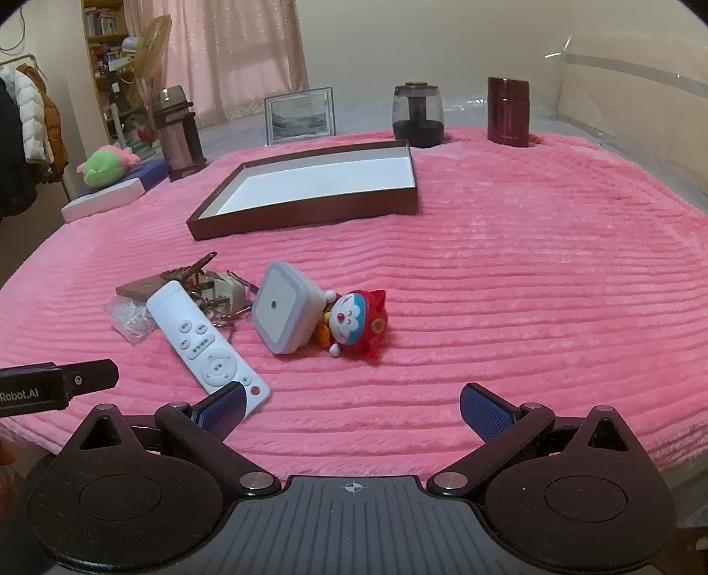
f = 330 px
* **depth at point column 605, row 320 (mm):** 248
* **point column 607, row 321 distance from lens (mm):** 246
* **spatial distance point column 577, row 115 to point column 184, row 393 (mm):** 1705
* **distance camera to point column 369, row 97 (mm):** 1284
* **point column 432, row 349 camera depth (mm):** 252
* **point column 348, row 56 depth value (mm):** 1156
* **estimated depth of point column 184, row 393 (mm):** 242
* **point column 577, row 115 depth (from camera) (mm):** 1060
